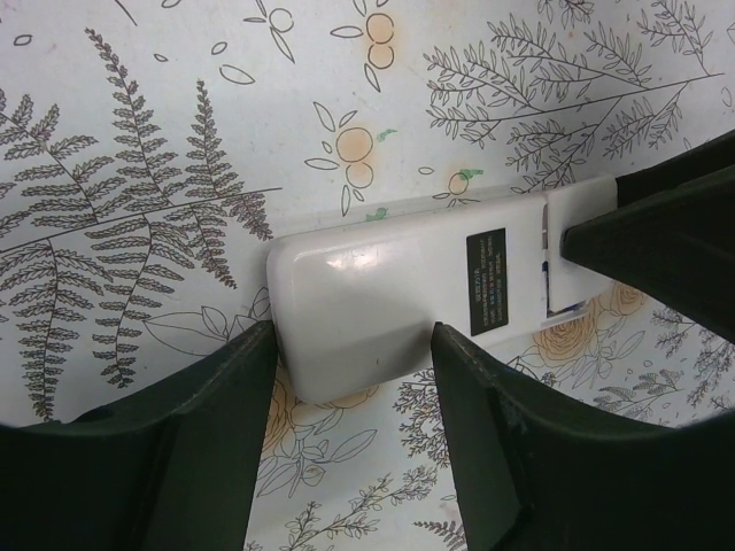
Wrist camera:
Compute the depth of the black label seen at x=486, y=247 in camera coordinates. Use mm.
The camera is 154 millimetres from the black label seen at x=486, y=247.

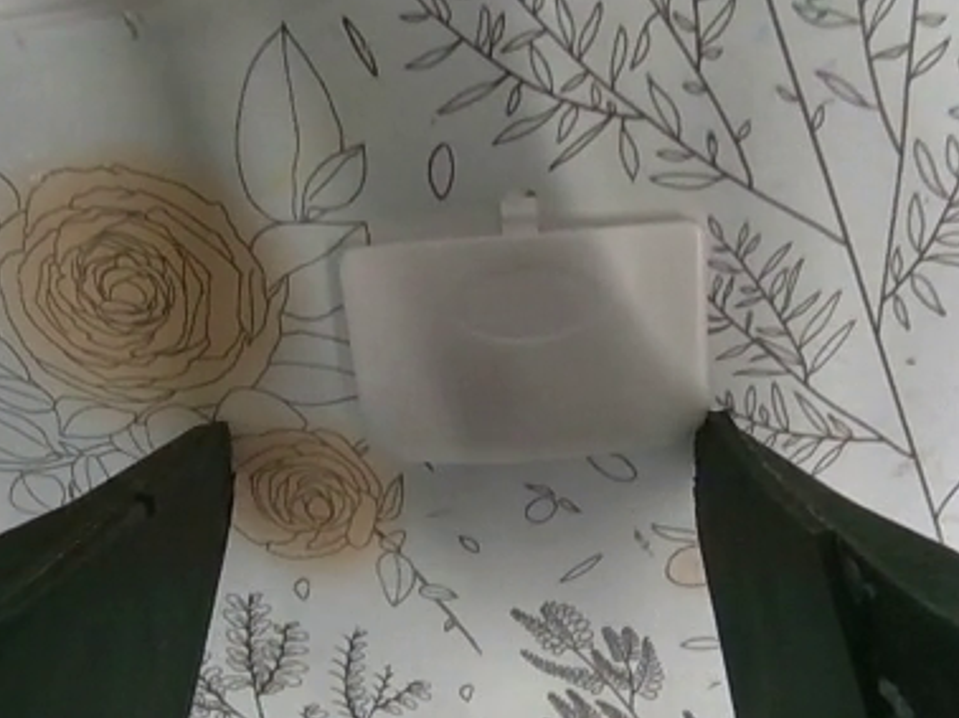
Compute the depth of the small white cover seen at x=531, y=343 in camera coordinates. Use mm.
The camera is 143 millimetres from the small white cover seen at x=531, y=343.

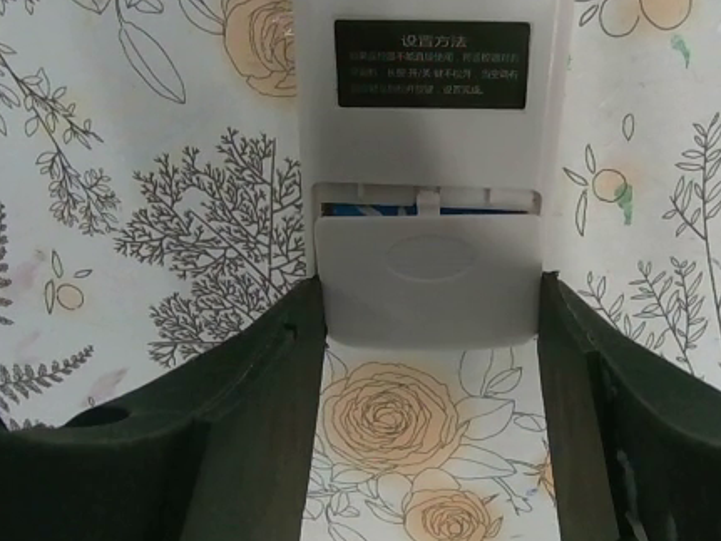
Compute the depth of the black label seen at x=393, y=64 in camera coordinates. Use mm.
The camera is 126 millimetres from the black label seen at x=393, y=64.

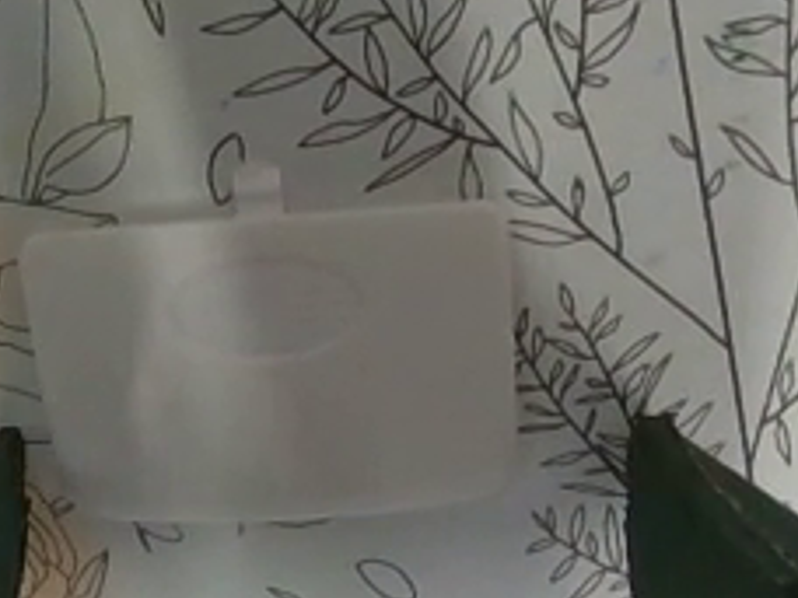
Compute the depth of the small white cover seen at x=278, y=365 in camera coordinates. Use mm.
The camera is 147 millimetres from the small white cover seen at x=278, y=365.

